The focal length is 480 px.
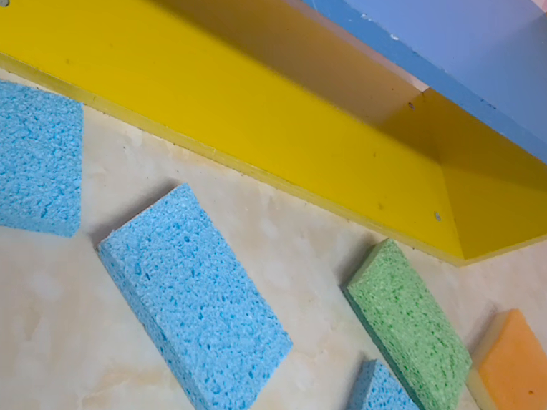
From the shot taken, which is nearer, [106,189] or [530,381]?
[106,189]

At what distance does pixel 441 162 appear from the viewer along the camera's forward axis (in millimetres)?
558

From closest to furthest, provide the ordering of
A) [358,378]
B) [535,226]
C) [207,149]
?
1. [207,149]
2. [358,378]
3. [535,226]

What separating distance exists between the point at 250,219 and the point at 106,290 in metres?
0.128

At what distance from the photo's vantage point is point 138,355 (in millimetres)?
254

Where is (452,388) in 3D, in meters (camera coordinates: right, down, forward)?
(0.129, 0.129, 0.404)

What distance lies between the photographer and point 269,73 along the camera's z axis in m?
0.416

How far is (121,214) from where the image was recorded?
10.96 inches

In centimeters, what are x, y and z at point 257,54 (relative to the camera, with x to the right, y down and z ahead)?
(-1.7, -12.1, 41.3)

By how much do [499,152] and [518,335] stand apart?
16.1 cm

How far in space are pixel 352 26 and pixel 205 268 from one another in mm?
150

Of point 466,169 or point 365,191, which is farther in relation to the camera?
point 466,169

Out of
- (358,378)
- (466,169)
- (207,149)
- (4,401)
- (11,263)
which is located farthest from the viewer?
(466,169)

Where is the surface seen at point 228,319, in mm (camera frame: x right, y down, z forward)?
(-29, 63, 288)

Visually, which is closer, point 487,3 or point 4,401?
point 4,401

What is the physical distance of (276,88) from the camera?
413 mm

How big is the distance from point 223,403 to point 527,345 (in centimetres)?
35.6

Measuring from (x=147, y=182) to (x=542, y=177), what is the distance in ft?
1.185

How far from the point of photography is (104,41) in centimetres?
30.2

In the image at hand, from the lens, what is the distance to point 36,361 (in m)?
0.216

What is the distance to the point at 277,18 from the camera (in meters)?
0.457

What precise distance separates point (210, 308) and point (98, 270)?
68mm

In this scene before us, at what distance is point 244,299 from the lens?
30.2cm
